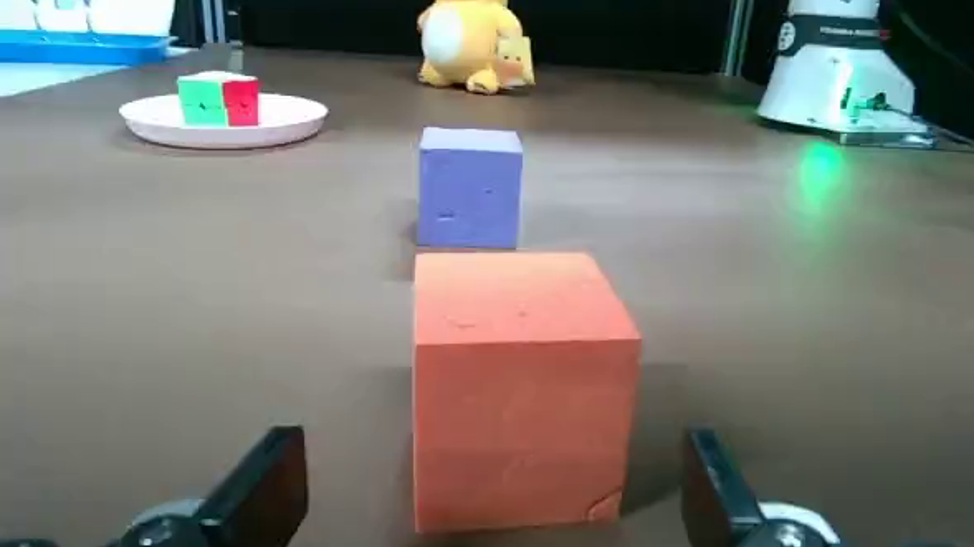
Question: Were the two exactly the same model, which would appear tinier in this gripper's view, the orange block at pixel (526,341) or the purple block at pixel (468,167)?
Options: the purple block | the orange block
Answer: the purple block

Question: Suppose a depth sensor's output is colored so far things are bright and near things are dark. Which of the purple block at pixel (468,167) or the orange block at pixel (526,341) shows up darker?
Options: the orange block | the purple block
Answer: the orange block

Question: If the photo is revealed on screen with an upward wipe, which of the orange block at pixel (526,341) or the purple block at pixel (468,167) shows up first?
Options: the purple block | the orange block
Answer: the orange block

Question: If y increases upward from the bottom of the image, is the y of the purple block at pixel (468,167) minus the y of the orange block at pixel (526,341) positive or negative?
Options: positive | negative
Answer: positive

